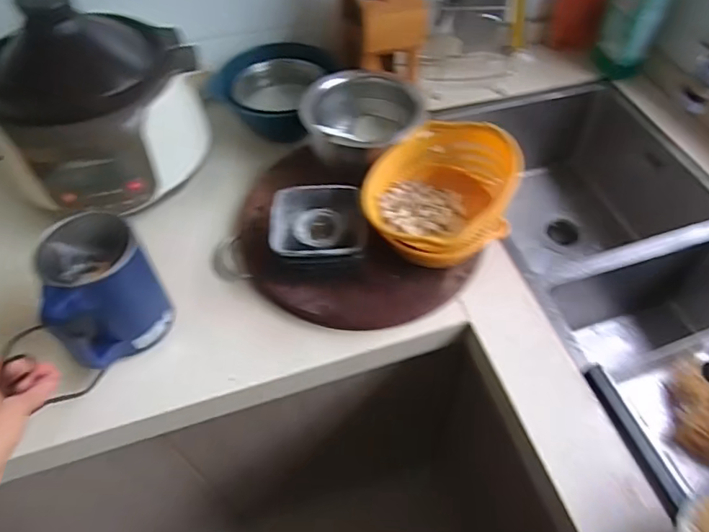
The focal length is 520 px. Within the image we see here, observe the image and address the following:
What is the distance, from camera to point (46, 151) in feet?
2.251

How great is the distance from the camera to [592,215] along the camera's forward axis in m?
1.130

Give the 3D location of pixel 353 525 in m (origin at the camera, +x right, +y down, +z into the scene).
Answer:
(0.001, 0.637, 1.297)

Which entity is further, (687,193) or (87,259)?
(687,193)

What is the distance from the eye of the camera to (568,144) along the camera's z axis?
111.9 cm

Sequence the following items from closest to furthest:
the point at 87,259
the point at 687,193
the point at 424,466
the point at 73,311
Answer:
the point at 73,311 < the point at 87,259 < the point at 687,193 < the point at 424,466

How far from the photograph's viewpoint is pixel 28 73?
0.659 m

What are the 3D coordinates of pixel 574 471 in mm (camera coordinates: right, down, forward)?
(244, 226, 561)

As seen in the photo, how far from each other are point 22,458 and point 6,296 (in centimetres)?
29.9

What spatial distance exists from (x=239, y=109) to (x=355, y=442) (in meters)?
0.858

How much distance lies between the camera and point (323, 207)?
2.384ft

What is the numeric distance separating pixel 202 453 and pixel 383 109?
62.1 cm

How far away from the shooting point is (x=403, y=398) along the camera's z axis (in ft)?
4.308

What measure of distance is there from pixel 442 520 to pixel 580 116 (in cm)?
98.2

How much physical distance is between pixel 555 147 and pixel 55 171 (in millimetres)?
972

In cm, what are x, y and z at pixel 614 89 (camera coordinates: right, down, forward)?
(52.4, -35.6, 99.6)

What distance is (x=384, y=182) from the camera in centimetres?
68.0

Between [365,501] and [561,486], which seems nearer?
[561,486]

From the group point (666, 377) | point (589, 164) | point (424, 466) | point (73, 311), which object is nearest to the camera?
point (73, 311)

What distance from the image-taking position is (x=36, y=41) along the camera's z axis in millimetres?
642

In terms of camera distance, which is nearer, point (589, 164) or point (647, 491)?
point (647, 491)

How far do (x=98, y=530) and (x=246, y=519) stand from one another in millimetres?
309

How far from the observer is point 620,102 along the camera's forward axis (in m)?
0.975
